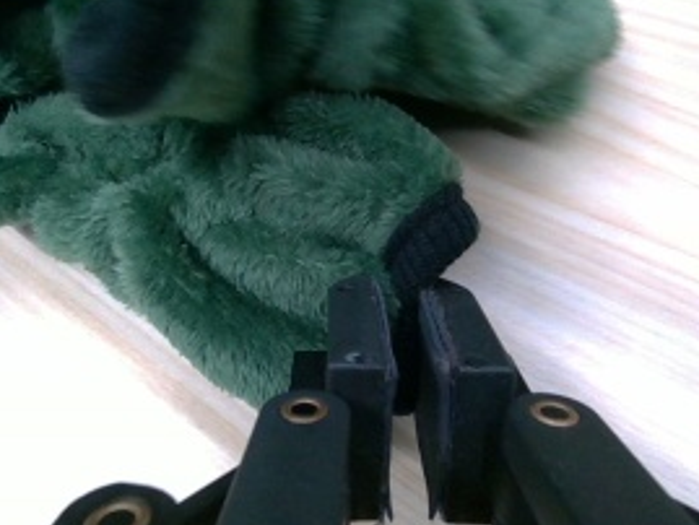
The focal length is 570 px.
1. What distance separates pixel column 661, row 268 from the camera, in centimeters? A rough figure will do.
Somewhere near 13 cm.
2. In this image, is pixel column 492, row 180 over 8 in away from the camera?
No
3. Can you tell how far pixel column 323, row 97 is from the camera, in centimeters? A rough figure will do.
The camera is 11 cm from pixel column 323, row 97.
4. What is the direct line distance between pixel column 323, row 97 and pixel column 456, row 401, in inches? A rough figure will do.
I'd say 3 in.
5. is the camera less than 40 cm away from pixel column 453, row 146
Yes
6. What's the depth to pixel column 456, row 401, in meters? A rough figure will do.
Looks like 0.07 m.
